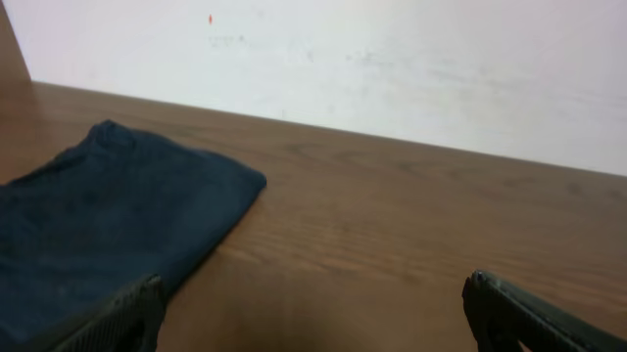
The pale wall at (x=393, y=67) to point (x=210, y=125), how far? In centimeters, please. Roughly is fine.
Approx. 35 cm

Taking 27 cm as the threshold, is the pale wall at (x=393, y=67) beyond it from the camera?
Yes

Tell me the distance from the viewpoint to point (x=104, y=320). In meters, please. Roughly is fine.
Approx. 0.07 m

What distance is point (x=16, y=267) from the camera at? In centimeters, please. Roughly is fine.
Approx. 23 cm

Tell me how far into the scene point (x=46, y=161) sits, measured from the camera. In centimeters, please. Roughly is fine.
Approx. 43 cm

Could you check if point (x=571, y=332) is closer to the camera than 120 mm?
Yes

